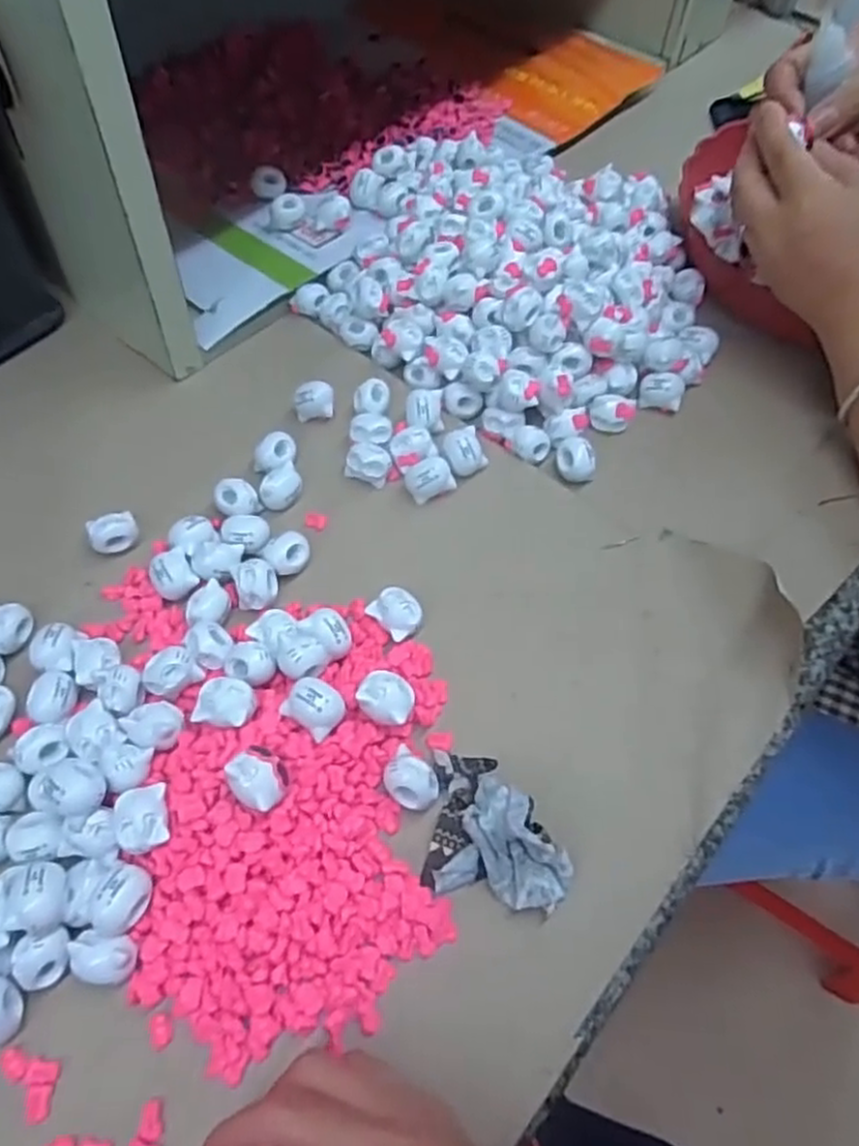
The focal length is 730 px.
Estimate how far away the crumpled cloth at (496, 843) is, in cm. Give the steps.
Edge pixels: (434, 753), (551, 913)
Physical size ≈ 8.4 cm
Size in the image = sqrt((551 - 434)^2 + (913 - 753)^2) = 198 px
Depth = focal length * physical size / size in the image = 730 * 8.4 / 198 = 31.0 cm
